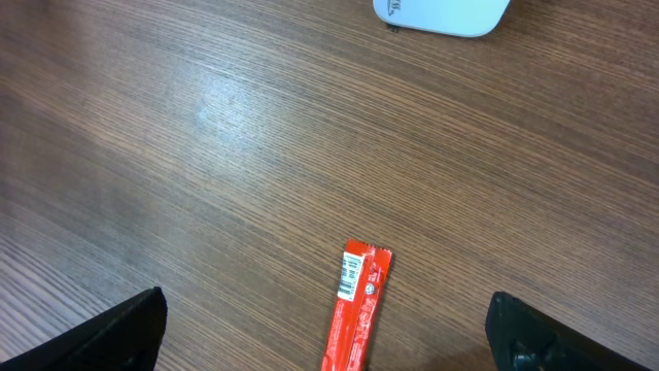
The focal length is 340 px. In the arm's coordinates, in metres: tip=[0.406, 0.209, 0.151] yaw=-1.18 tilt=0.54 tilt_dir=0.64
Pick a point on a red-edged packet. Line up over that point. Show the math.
Red-edged packet: at (367, 259)
Going straight down, the gripper lands at: (357, 251)
Error right in the image ≈ 0.008 m
Error up in the image ≈ -0.005 m
Image right, in the arm's axes = (cos(yaw), sin(yaw)) = (cos(-1.18), sin(-1.18)) = (0.381, -0.925)
Image up, in the arm's axes = (-sin(yaw), cos(yaw)) = (0.925, 0.381)
Move = error right * image right + error up * image up = 0.008 * (0.381, -0.925) + (-0.005) * (0.925, 0.381) = (-0.002, -0.009) m
Goal = tip + move = (0.406, 0.209) + (-0.002, -0.009) = (0.404, 0.200) m
Distance to move = sqrt((-0.002)^2 + (-0.009)^2) = 0.009 m
Lined up before the move (within 0.02 m)? 0.009 < 0.02, so yes
